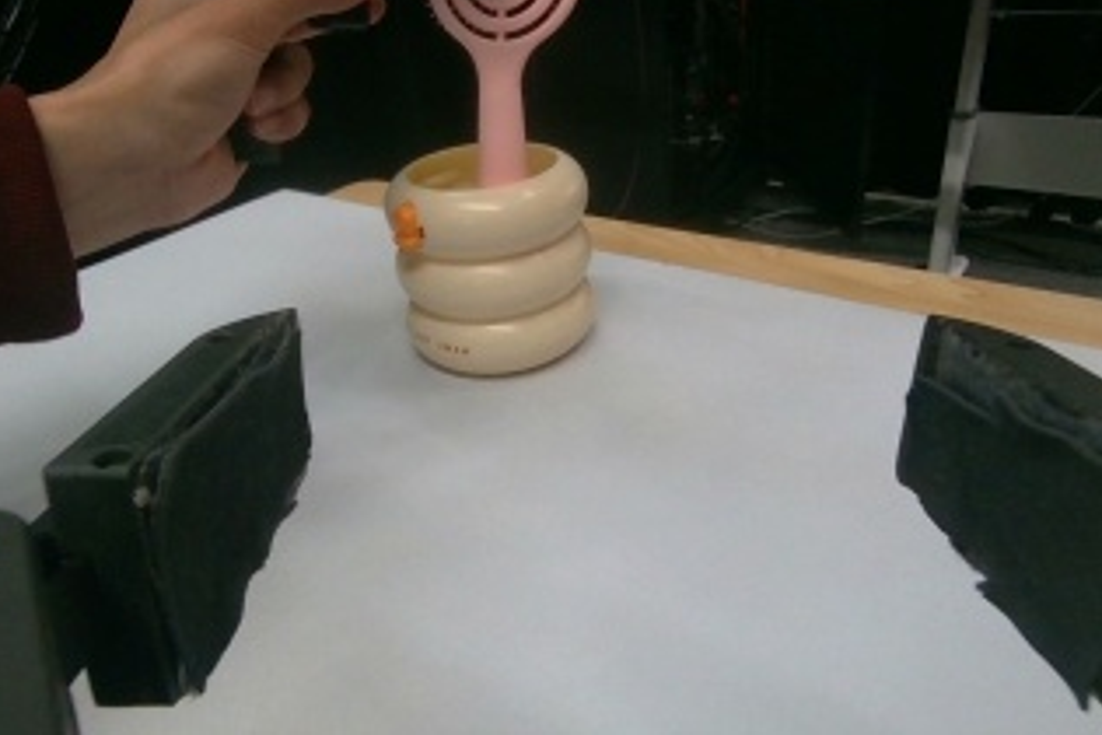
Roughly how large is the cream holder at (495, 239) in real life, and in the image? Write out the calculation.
Physical span ≈ 9.7 cm
Edges: (396, 265), (588, 253)
Apparent span = √((588 - 396)² + (265 - 253)²) = 192 px
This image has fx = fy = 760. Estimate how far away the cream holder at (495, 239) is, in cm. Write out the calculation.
Distance = focal length × physical span / apparent span = 760 × 9.7 / 192 = 38.4 cm
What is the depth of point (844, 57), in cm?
160.0
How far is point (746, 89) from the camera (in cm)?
205.2
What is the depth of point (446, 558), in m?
0.29
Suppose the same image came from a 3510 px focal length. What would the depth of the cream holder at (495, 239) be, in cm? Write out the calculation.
Distance = focal length × physical span / apparent span = 3510 × 9.7 / 192 = 177.3 cm
